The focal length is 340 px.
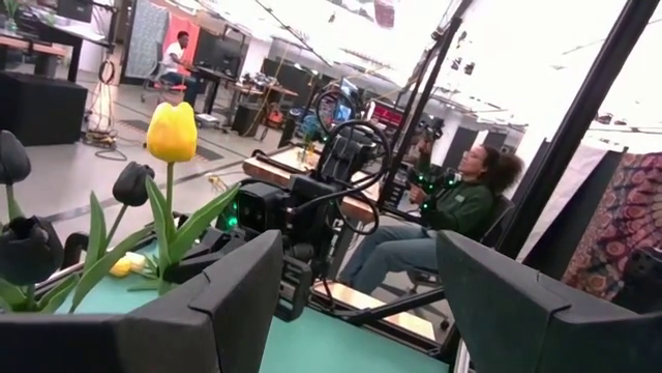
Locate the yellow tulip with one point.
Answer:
(172, 132)

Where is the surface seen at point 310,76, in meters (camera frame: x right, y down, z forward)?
(-0.357, -1.806, 5.351)

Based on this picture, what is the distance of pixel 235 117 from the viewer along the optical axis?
5.54m

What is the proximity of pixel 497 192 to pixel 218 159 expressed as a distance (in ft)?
10.93

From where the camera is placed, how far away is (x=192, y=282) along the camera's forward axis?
68 mm

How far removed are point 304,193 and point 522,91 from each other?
5.51 meters

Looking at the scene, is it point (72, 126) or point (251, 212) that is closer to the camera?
point (251, 212)

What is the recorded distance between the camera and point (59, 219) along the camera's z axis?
83.81 inches

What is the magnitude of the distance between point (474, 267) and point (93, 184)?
10.605 ft

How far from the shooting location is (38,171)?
8.385ft

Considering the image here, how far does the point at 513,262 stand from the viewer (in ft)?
0.26

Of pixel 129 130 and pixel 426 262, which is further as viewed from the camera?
pixel 129 130

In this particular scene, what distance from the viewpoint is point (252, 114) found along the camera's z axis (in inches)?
219.61

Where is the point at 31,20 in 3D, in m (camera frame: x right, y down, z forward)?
(-2.647, -1.482, 2.920)

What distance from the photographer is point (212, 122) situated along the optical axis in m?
5.44

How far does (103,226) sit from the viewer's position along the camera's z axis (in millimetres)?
351

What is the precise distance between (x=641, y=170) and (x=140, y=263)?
3.49 m

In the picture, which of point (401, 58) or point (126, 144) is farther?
point (401, 58)
